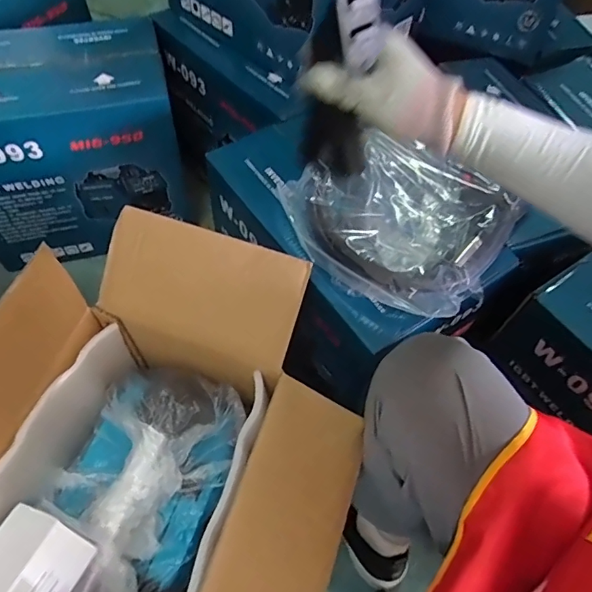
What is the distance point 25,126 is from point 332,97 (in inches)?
23.55

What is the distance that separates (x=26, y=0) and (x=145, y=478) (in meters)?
0.988

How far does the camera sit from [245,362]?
542 millimetres

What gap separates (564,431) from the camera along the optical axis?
48.2cm

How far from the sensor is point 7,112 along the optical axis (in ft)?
2.456

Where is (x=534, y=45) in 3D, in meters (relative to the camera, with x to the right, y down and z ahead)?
(0.407, -0.428, 0.824)

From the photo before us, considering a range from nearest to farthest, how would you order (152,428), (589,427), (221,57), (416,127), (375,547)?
(416,127), (152,428), (589,427), (375,547), (221,57)

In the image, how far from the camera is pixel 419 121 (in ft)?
1.208

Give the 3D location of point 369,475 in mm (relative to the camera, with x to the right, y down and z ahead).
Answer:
(83, 203, 545)

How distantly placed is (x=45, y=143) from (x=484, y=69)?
740mm

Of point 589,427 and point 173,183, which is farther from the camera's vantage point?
point 173,183

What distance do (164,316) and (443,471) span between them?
0.324m

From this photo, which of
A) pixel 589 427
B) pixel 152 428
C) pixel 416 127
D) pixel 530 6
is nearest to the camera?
pixel 416 127

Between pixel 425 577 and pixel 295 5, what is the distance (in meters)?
0.861

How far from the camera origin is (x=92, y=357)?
551 millimetres

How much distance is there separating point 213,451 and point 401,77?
42.1cm

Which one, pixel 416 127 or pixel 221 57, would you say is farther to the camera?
pixel 221 57

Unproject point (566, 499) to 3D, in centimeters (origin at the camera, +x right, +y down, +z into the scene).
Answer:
(22.9, 17.2, 40.8)

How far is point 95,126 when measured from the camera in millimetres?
785

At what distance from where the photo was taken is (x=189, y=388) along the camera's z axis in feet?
1.886

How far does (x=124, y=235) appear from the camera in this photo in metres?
0.532

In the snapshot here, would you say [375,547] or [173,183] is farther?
[173,183]

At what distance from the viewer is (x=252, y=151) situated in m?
0.698
